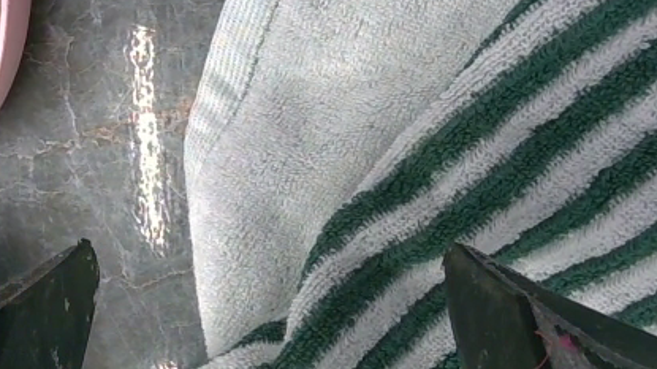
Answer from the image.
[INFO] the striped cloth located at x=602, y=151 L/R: Right.
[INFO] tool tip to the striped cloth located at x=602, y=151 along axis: 0.6 inches.
